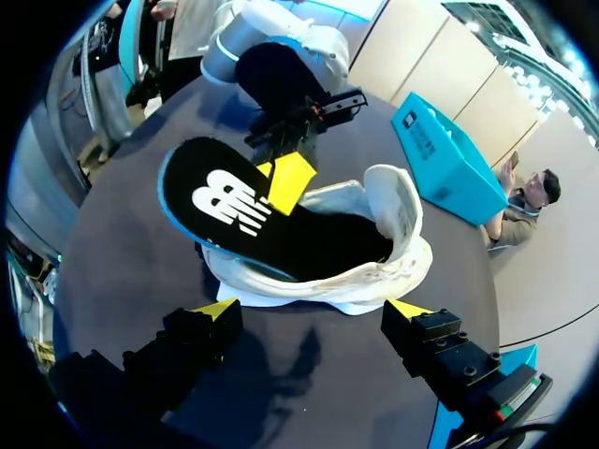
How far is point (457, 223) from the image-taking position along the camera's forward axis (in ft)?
1.381

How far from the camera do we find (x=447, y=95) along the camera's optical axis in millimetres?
1433

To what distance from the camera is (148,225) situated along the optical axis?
0.188 metres

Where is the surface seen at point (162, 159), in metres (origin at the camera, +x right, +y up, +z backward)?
(-0.242, 0.114, -0.234)

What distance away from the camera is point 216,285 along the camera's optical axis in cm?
19.3

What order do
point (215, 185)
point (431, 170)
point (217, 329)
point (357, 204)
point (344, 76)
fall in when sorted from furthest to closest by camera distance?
1. point (431, 170)
2. point (344, 76)
3. point (357, 204)
4. point (215, 185)
5. point (217, 329)

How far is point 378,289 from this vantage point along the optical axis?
19.2cm

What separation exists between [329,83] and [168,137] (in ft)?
0.948

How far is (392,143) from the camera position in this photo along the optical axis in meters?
0.478

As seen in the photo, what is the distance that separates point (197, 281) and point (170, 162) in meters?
0.153

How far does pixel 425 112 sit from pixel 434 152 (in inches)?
5.61

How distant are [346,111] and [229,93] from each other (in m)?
0.400

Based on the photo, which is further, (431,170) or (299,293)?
(431,170)

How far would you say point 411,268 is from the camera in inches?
8.13

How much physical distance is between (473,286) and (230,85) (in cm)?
79.7

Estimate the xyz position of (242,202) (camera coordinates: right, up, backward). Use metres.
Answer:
(-0.041, 0.016, -0.112)

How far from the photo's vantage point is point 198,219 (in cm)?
8.8

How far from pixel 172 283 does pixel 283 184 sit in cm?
17.0

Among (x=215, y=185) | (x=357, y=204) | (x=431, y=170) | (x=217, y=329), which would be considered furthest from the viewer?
(x=431, y=170)

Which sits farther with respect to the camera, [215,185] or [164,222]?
[164,222]

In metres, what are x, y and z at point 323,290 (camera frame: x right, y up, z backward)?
(0.008, -0.044, -0.140)

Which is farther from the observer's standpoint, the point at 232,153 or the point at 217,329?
the point at 232,153

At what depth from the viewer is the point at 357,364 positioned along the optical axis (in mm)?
197
